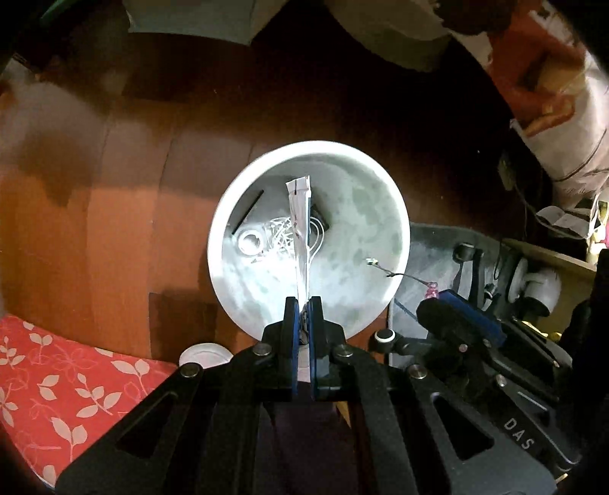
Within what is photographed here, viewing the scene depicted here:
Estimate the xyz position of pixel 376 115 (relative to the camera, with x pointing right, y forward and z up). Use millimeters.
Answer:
(131, 369, 238)

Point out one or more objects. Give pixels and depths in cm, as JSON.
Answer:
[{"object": "flattened tube", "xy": [299, 217], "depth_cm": 12.4}, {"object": "wooden floor", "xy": [114, 213], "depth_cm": 26.6}, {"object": "white bin", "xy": [385, 198], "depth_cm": 21.0}]

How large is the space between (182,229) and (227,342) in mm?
206

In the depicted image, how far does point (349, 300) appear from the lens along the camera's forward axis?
0.255m

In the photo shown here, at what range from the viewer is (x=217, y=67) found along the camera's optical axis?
0.879ft

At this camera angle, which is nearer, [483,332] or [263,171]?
[483,332]

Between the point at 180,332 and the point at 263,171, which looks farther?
the point at 180,332

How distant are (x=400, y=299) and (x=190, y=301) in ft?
1.348

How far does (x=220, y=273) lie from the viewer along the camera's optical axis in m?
0.169

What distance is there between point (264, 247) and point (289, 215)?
6.0 centimetres

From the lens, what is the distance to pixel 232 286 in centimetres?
19.9

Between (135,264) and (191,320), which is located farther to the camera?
(191,320)

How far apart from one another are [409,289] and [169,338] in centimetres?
48.5

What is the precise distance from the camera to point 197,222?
1.035 ft

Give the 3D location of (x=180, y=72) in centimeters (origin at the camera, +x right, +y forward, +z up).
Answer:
(-19.2, 25.1, 26.7)

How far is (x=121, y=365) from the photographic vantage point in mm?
275

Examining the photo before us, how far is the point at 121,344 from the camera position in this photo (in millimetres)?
299

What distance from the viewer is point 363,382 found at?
0.060 m
